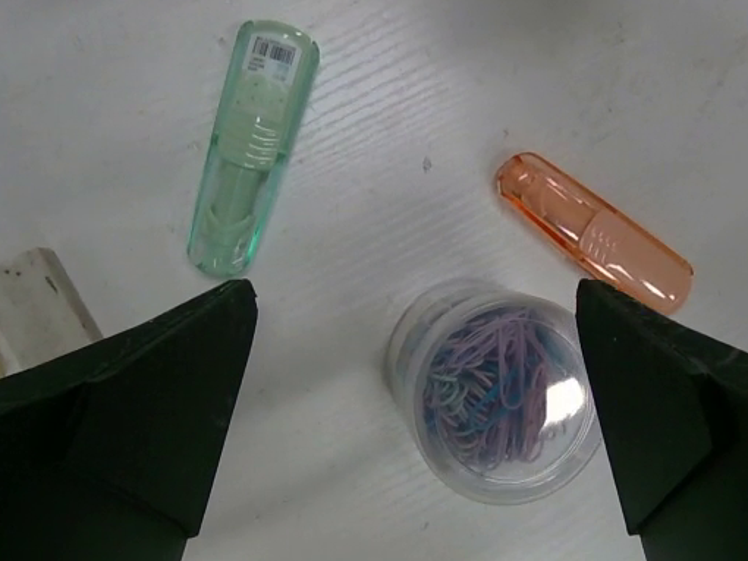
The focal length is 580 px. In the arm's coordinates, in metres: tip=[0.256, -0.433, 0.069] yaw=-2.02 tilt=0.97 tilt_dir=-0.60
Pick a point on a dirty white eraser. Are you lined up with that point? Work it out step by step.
Dirty white eraser: pixel (43, 320)
Spot straight below the gripper: (384, 284)
Error right in the image ≈ -0.106 m
Error up in the image ≈ -0.009 m
Image right, in the arm's axes = (cos(yaw), sin(yaw)) = (cos(-2.02), sin(-2.02)) = (-0.434, -0.901)
Image up, in the arm's axes = (-sin(yaw), cos(yaw)) = (0.901, -0.434)
Move = error right · image right + error up · image up = -0.106 · (-0.434, -0.901) + (-0.009) · (0.901, -0.434) = (0.038, 0.099) m
New position = tip + move = (0.256, -0.433) + (0.038, 0.099) = (0.294, -0.334) m
Distance to move = √(0.038² + 0.099²) = 0.106 m
Lined up (within 0.02 m)? 0.106 ≥ 0.02, so no
